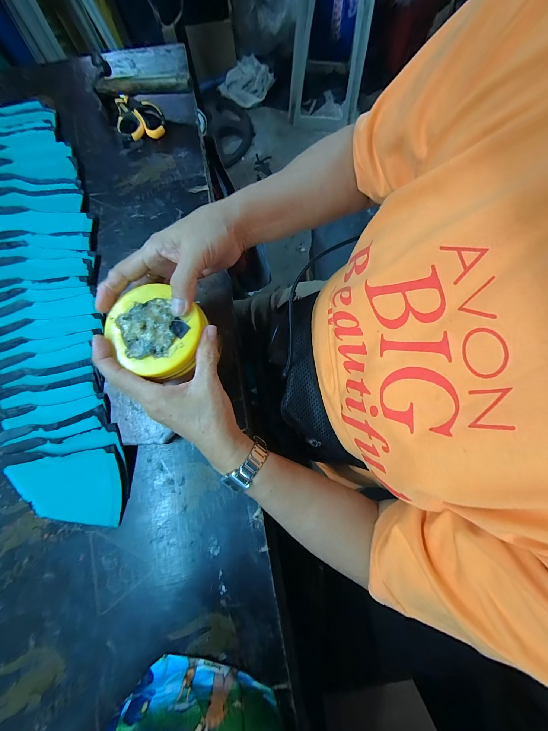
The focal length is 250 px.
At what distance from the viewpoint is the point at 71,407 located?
313 millimetres

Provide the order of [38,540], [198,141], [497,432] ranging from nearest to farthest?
[497,432]
[38,540]
[198,141]

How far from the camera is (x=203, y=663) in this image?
270 millimetres

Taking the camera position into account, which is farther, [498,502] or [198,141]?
[198,141]

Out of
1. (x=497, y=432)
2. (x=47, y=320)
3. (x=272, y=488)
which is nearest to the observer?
(x=497, y=432)

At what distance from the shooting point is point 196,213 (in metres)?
0.229

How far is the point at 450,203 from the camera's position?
0.165m

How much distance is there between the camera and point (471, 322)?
6.20 inches

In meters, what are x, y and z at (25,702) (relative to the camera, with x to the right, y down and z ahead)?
(-0.270, 0.365, 0.271)

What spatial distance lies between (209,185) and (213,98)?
4.567ft

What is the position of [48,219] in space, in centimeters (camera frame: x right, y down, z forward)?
(-34.3, -22.3, 38.1)

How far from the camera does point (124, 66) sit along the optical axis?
459 mm

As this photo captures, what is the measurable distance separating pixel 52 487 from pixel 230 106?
178.1 cm

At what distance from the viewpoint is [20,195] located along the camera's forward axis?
39.1cm

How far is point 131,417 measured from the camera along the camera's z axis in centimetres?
31.4

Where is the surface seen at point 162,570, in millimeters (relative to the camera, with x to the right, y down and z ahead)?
(-131, 241, 294)

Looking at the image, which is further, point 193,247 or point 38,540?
point 38,540

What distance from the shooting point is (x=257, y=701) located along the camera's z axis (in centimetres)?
25.8

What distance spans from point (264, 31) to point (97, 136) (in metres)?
1.473

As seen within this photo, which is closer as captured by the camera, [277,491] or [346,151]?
[277,491]

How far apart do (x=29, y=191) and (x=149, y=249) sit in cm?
35.3

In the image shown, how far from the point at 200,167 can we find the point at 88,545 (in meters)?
0.562

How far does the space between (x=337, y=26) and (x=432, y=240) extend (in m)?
1.758
